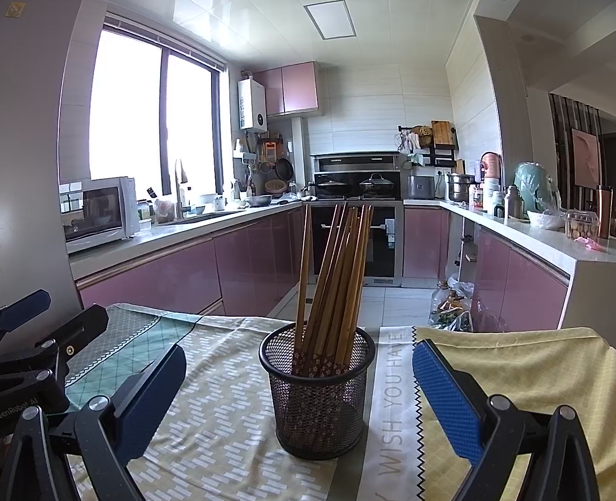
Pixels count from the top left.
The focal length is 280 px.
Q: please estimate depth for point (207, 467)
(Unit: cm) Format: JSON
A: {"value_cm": 17.5}
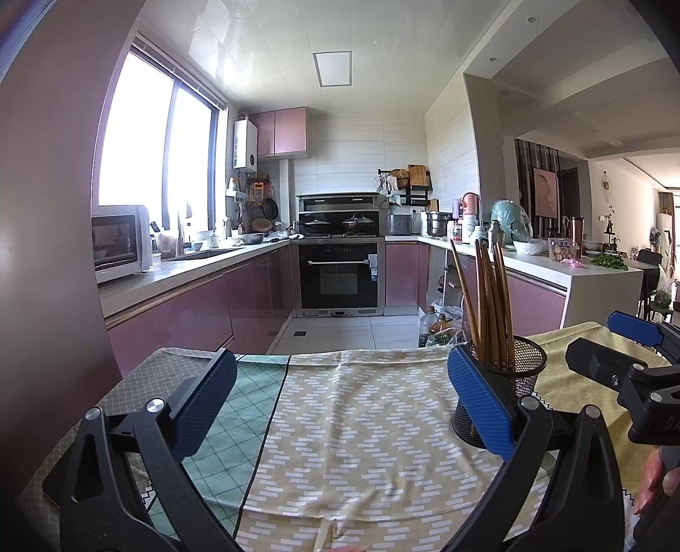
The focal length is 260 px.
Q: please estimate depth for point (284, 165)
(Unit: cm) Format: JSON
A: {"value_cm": 277.3}
